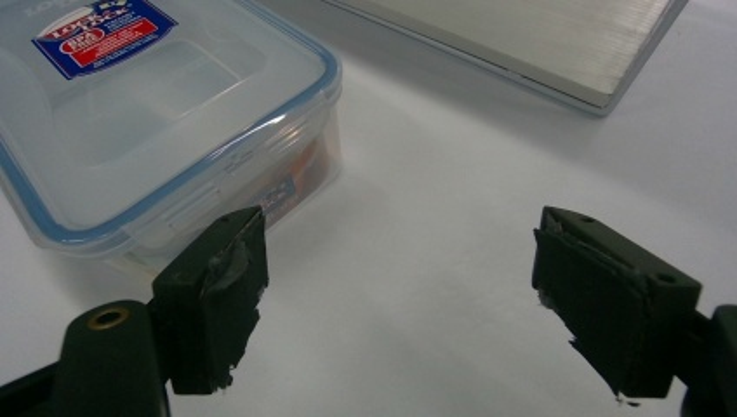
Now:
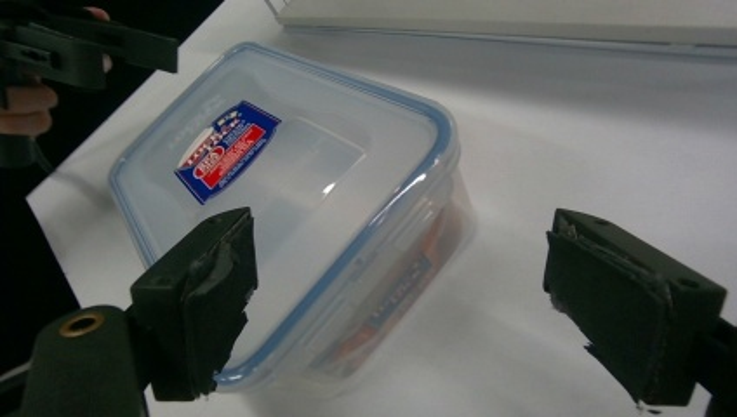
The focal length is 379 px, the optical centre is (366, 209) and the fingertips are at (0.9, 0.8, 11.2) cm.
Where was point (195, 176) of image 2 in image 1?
[62, 50]
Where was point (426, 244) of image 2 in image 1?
[296, 167]
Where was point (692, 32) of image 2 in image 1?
[524, 66]
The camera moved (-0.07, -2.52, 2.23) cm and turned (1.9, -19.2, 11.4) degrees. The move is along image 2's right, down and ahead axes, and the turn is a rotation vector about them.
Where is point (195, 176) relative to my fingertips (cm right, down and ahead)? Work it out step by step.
Same point in image 1: (62, 50)
Lens distortion: small
With the camera's turn undone = (62, 50) rotated by (-1.9, 19.2, -11.4) degrees = (215, 131)
Shift in y = 131 - 176 = -45 px
Pixels from centre = 131 - 209 = -78 px
Depth = (focal length * move down - pixels from centre * move ahead) / shift = (379 * (-2.52) - (-78) * 2.23) / (-45) = (-955.08 - (-173.94)) / (-45) = -781.14 / (-45) = 17.4 cm
Right of the camera = (x - centre x) * depth / focal length = (195 - 366) * 17.4 / 379 = -7.9 cm
Down from the camera = (y - centre y) * depth / focal length = (176 - 209) * 17.4 / 379 = -1.5 cm
From the fingertips = (right, down, depth) - fingertips = (-7.9, -1.5, 17.4) - (0.9, 0.8, 11.2) = (-8.8, -2.3, 6.2) cm
Between the fingers? no
